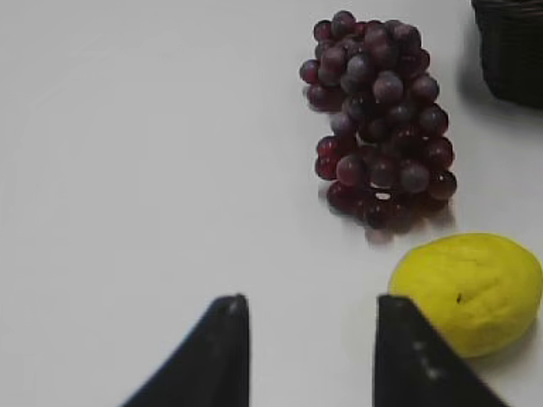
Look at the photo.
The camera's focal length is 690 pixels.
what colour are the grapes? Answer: dark reddish purple
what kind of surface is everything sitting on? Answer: a plain white, smooth surface
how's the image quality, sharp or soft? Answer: It's a bit soft and low-res, but the objects are still easy to make out.
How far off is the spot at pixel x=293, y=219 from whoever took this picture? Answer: about 42.5 cm
